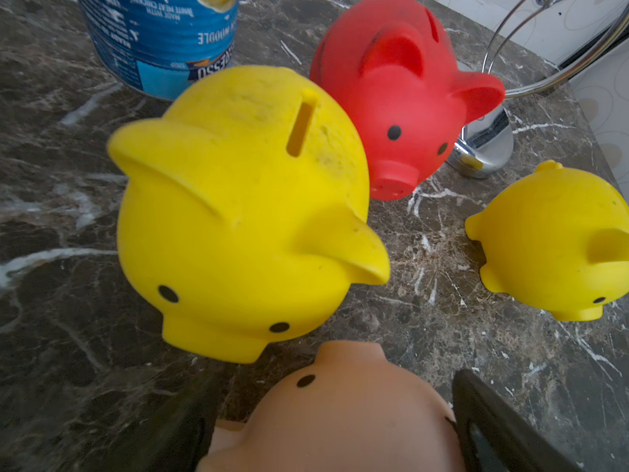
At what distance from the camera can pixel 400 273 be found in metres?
0.21

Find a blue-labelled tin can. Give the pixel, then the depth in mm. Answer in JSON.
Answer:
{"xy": [159, 41], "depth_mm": 148}

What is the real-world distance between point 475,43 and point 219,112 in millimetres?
498

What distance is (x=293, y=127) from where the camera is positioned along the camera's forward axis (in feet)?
0.31

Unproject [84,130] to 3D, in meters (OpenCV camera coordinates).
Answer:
(-0.132, -0.057, 0.162)

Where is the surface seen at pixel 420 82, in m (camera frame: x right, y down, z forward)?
(0.054, -0.073, 0.130)

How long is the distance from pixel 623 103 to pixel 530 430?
2.597 feet

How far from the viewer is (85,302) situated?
0.14 m

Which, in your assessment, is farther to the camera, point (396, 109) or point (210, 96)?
point (396, 109)

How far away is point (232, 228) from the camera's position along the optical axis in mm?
77

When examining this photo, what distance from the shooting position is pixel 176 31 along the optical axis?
14.4cm

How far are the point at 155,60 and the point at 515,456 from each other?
0.729ft

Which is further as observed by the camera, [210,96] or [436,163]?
[436,163]

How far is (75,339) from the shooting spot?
0.13 m

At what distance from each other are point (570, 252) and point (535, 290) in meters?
0.04

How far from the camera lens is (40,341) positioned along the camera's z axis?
12.9 cm

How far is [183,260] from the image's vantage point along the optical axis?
0.267 ft

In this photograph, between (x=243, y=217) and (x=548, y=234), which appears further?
(x=548, y=234)

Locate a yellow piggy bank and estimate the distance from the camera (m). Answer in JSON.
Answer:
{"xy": [244, 212], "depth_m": 0.077}
